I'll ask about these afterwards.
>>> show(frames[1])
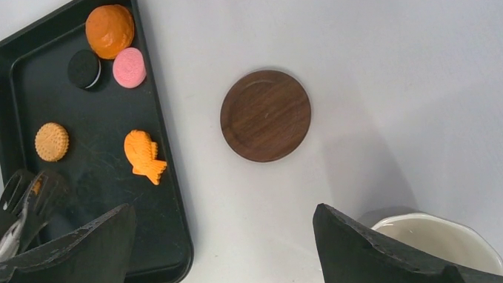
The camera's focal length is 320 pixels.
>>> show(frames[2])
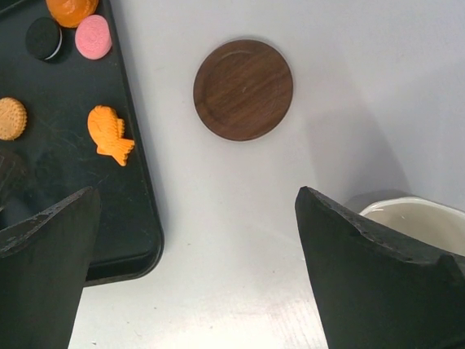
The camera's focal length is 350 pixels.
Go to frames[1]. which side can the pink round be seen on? left
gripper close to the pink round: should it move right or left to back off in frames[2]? right
